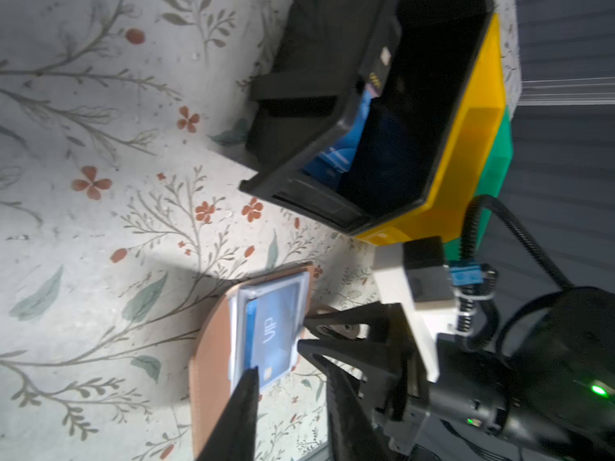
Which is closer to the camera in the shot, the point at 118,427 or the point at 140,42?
the point at 140,42

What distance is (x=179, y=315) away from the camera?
0.553 feet

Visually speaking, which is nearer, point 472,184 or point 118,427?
point 118,427

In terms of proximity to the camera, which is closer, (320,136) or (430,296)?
(320,136)

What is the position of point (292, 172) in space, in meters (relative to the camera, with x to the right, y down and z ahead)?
(-0.008, -0.027, 0.136)

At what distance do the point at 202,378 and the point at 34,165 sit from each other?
0.419ft

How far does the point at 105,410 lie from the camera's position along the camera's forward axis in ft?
0.492

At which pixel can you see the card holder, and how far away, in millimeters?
[212, 363], 172 millimeters

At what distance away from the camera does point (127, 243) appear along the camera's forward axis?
0.446 ft

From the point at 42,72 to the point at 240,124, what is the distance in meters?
0.090

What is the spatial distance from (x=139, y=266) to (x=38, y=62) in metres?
0.092

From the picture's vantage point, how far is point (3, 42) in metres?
0.089

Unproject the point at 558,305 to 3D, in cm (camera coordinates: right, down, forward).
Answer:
(14.6, 4.1, 16.8)

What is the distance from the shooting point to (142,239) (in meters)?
0.141

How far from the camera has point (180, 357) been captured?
17.7 centimetres

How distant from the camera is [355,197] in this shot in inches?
9.03

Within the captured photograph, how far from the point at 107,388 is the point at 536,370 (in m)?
0.256

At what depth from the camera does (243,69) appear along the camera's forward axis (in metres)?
0.157
